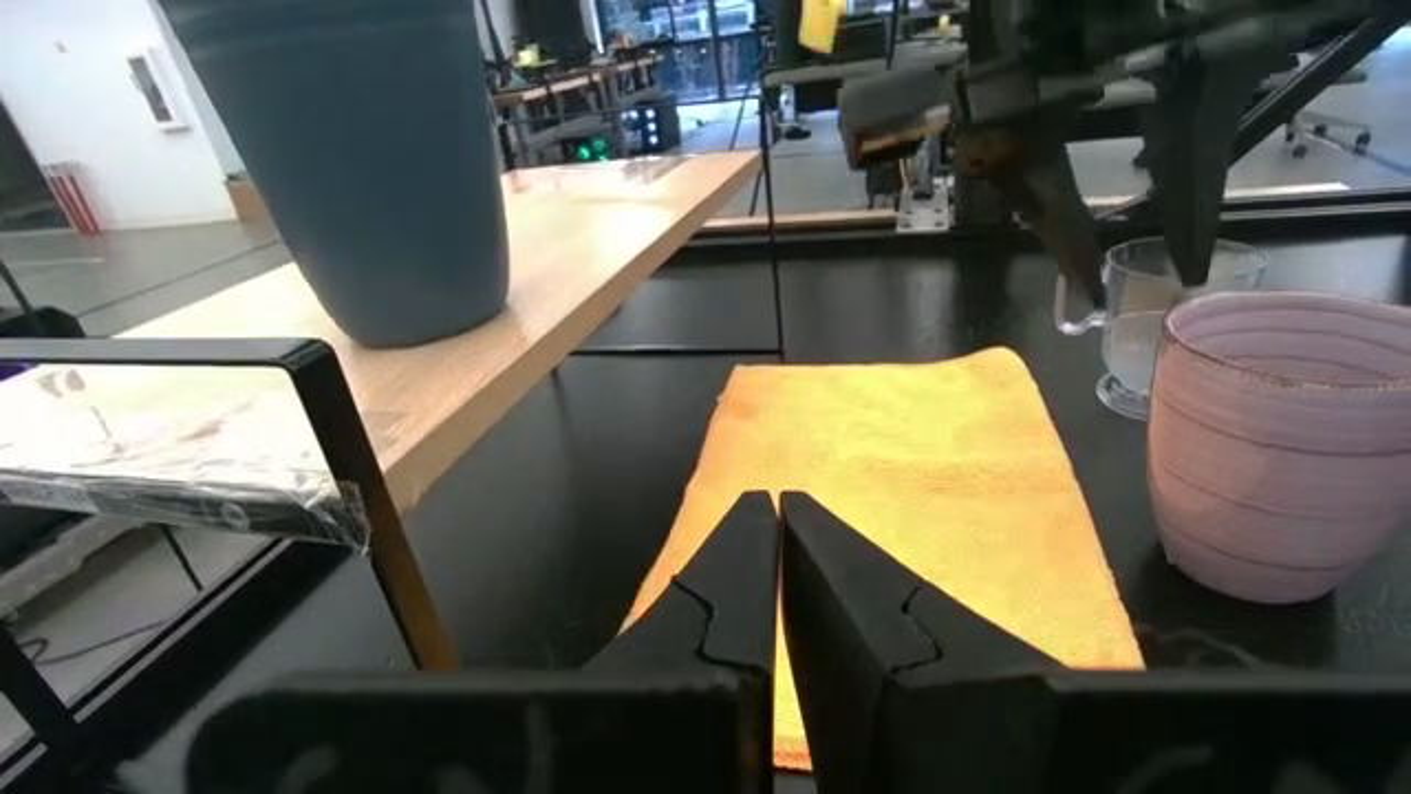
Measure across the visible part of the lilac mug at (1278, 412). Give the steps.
Real span ≈ 12.1 cm
Endpoints: (1278, 294), (1278, 603)
Span in the image = 603 - 294 = 309 px
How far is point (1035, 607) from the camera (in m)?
0.278
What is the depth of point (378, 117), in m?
0.189
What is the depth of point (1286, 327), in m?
0.282
